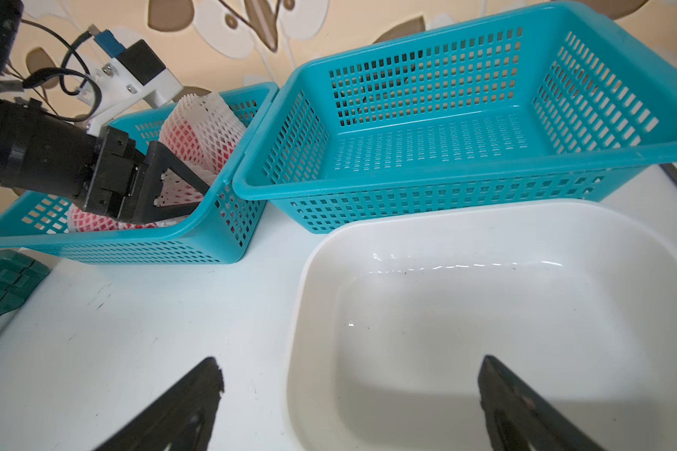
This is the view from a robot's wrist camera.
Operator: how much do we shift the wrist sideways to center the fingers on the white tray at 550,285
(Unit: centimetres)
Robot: Right 17.1cm
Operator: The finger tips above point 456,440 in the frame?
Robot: Yes
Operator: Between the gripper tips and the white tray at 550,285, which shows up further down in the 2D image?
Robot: The gripper tips
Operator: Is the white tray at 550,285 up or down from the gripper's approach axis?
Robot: Down
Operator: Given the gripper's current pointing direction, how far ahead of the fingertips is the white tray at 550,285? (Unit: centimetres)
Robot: 11.2cm
